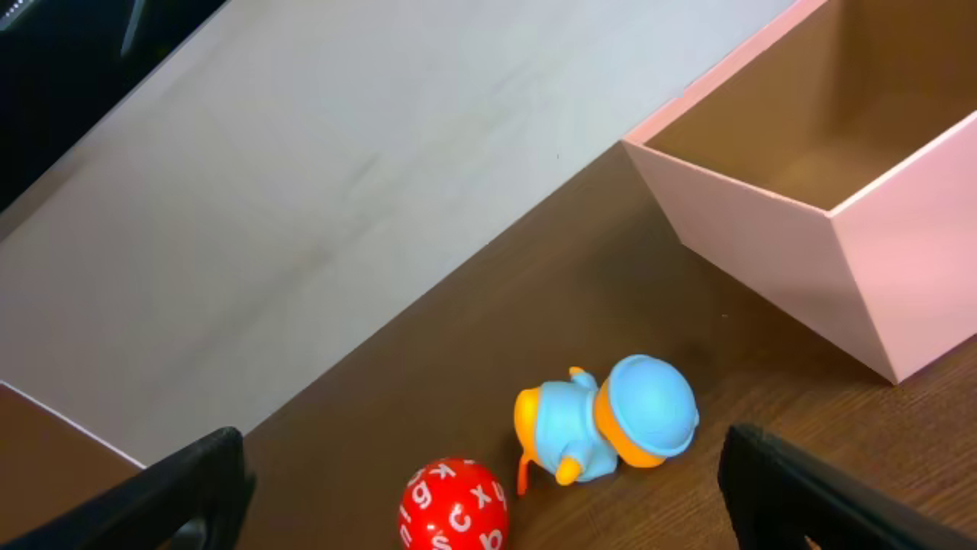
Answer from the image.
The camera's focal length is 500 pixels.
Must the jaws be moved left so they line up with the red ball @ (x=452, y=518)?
Yes
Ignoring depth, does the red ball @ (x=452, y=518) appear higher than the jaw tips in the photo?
No
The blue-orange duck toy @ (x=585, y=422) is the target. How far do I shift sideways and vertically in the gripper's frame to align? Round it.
5 centimeters right and 12 centimeters down
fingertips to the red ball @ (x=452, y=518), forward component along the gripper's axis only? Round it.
11 centimeters
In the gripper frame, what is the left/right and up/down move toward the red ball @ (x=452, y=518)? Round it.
2 centimeters left and 16 centimeters down
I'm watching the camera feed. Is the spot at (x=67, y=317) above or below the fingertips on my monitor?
Above
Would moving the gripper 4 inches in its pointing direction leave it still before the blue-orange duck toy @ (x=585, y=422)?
Yes
